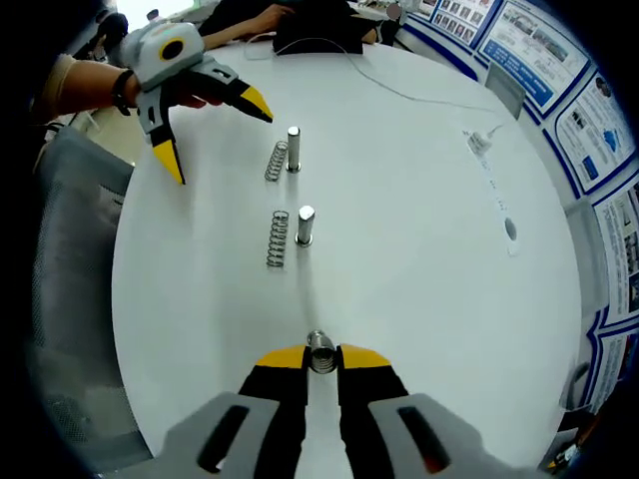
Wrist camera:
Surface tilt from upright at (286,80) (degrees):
90 deg
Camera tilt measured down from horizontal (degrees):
70 deg
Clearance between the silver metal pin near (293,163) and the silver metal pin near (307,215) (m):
0.075 meters
